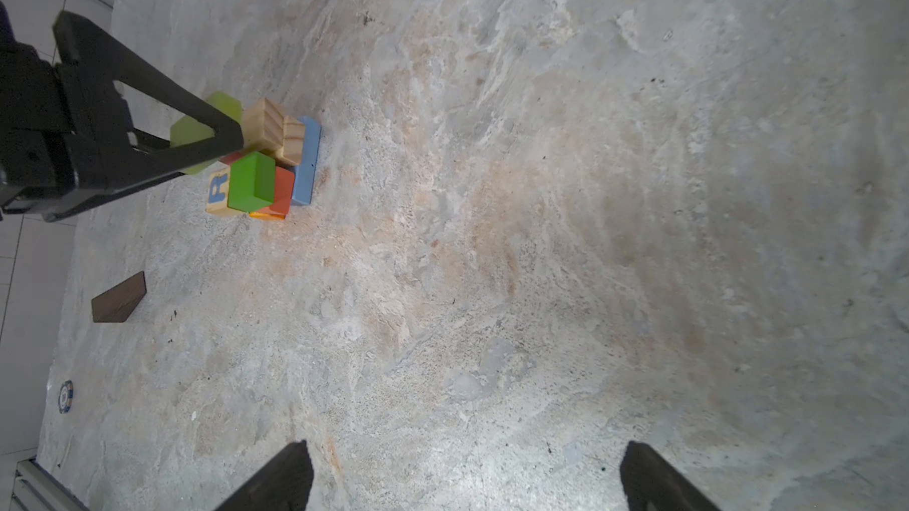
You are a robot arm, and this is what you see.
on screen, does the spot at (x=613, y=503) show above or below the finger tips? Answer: Below.
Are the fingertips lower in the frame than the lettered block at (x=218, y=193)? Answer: Yes.
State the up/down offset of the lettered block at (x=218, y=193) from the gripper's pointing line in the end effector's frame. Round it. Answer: Up: 1in.
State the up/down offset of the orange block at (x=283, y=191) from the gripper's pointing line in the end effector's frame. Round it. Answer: Up: 1in.
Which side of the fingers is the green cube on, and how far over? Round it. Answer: Left: 5in.
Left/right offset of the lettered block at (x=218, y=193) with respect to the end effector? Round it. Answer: Left: 7in.
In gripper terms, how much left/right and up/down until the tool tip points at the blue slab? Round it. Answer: Left: 5in / up: 2in.
